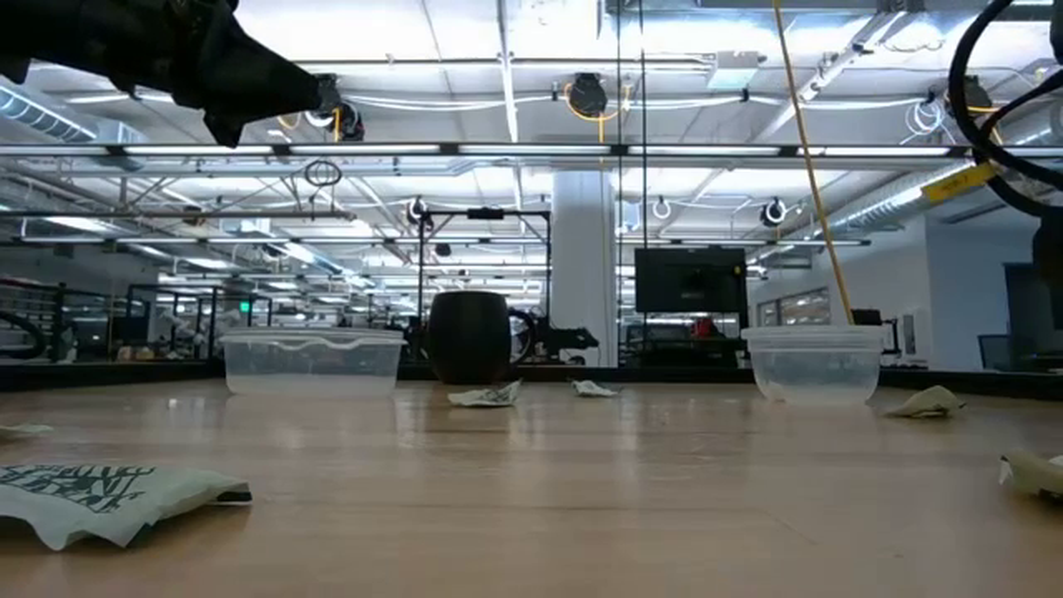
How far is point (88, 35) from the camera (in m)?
0.373
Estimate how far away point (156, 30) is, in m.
0.330
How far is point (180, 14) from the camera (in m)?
0.353
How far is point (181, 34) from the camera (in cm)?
37.3
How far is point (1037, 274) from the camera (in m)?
0.305
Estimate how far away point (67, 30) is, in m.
0.370
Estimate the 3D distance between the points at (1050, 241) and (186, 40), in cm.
53.4
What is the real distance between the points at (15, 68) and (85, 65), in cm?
4.7
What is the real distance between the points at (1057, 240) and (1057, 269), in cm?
2.2
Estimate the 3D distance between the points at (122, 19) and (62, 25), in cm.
3.8
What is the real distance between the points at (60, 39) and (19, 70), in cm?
5.0
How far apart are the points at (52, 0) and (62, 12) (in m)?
0.009
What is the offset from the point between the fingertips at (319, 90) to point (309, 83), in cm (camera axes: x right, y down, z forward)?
-0.1, 0.2, -1.7
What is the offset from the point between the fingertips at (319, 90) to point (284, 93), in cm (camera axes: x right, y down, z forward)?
-3.0, 0.0, 0.7
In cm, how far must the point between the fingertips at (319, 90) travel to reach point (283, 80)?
3.1
